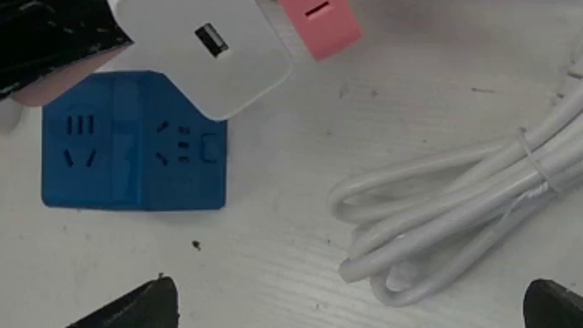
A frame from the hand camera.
Pushing the blue cube socket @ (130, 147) to the white plug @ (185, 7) moves it, in depth from the camera, closer
In image terms, the vertical direction the blue cube socket must move to reach the white plug is up.
To reach the horizontal middle of the picture, the blue cube socket must slide right.
